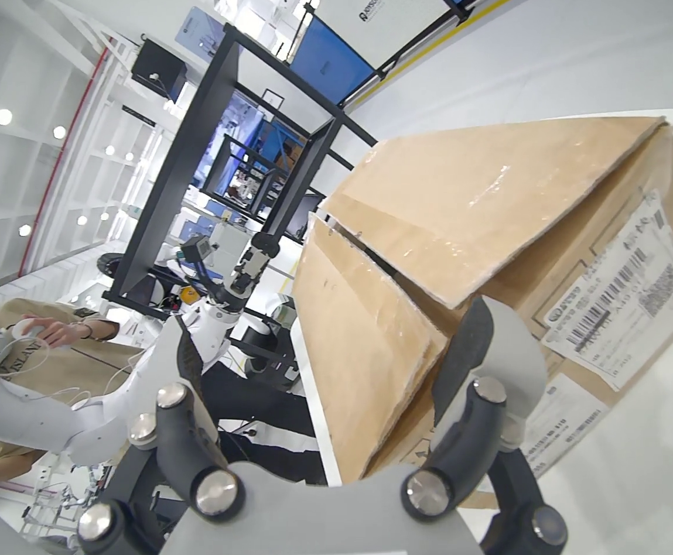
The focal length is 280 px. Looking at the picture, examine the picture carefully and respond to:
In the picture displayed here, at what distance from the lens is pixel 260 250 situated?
1.725ft

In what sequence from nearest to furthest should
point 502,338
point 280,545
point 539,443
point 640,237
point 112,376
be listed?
point 280,545
point 502,338
point 640,237
point 539,443
point 112,376

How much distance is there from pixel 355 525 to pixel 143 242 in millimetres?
867

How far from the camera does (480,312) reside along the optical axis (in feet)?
0.298

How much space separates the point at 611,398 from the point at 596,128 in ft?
0.598

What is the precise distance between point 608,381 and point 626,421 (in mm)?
41

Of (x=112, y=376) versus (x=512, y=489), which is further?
(x=112, y=376)

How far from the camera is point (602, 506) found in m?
0.174

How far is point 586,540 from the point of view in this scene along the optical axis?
17.2cm

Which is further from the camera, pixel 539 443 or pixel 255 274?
pixel 255 274

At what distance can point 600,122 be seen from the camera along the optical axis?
0.136 meters

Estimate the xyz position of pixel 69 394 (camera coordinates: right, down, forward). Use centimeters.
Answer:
(-65.1, 28.5, 66.0)

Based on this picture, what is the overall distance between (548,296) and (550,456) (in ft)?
0.503

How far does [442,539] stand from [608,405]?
23.0cm

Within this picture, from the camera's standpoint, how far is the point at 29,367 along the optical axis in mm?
643

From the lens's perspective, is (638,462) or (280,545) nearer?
(280,545)

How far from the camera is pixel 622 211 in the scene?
12.5 cm

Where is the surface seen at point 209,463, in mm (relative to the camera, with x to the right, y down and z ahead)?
(-29, 42, 63)

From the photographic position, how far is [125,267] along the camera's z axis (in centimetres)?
71.9

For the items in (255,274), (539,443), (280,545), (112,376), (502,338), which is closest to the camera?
(280,545)

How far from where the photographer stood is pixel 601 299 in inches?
5.68

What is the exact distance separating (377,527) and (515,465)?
44 mm

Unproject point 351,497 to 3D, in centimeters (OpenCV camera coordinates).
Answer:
(0.3, 4.5, 5.7)
